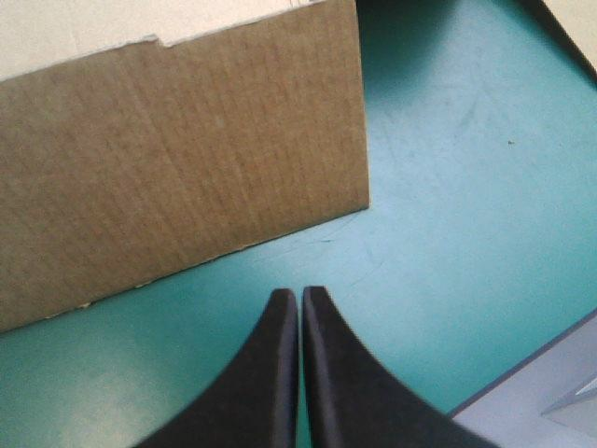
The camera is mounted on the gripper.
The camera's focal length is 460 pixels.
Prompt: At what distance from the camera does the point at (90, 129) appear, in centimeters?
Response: 13.5 cm

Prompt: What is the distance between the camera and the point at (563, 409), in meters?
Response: 0.195 m

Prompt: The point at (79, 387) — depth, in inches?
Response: 7.8 in

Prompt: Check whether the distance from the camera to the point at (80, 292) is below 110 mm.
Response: no

